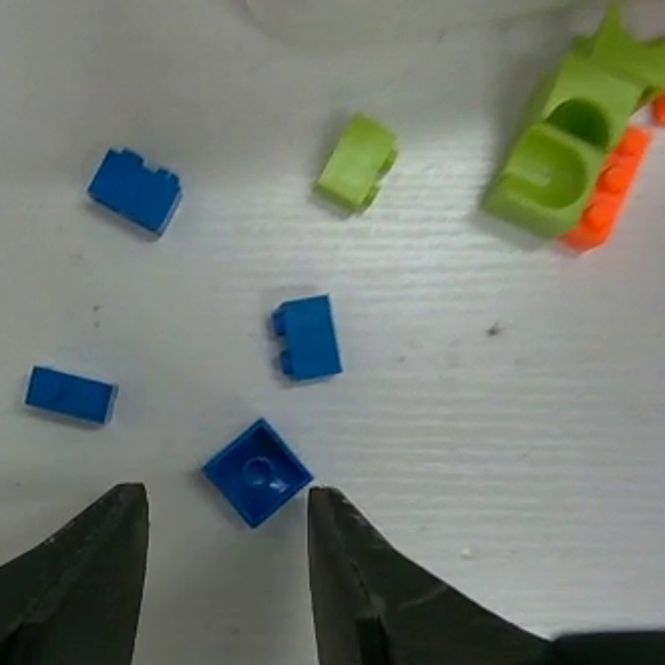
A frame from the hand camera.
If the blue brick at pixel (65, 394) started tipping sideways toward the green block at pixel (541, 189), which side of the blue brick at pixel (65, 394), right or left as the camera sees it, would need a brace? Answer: right
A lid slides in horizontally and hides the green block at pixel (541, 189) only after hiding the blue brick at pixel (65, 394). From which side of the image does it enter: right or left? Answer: left
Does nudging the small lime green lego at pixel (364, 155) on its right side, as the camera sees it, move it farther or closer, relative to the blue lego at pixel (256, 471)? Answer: closer
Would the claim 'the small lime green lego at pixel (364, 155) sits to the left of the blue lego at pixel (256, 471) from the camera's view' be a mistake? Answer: yes
